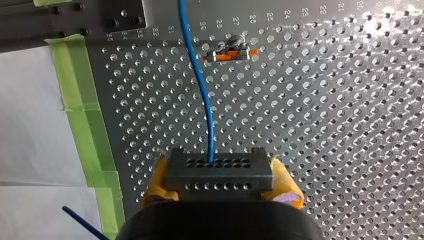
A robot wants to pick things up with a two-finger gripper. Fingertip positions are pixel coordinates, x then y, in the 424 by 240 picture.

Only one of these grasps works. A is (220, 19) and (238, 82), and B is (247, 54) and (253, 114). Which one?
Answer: A

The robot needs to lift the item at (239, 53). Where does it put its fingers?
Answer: [[230, 31], [234, 71]]

